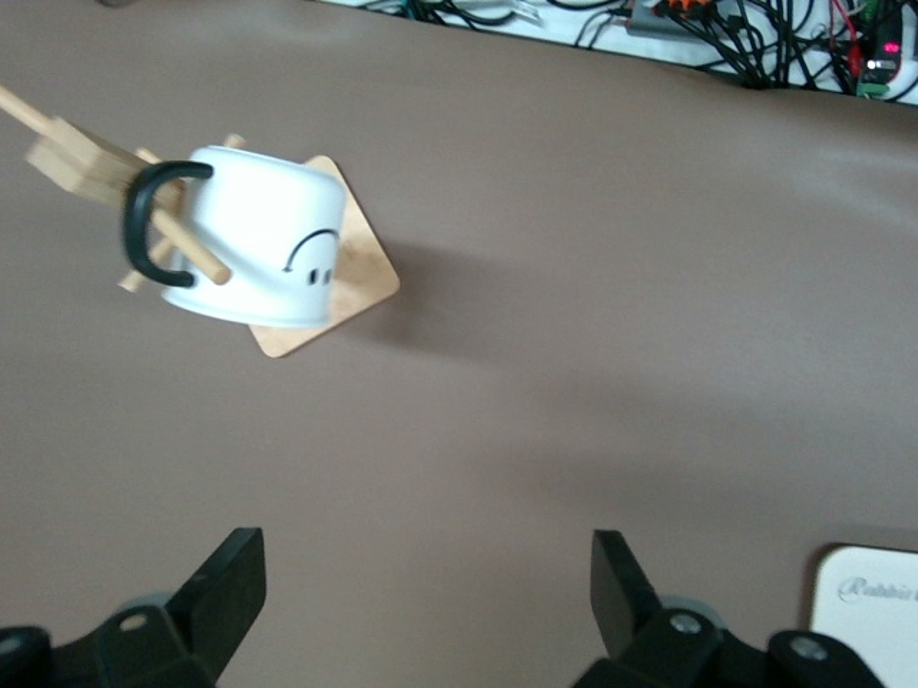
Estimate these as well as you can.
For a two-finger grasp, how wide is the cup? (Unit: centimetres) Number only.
11.2
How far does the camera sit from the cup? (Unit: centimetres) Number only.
29.7
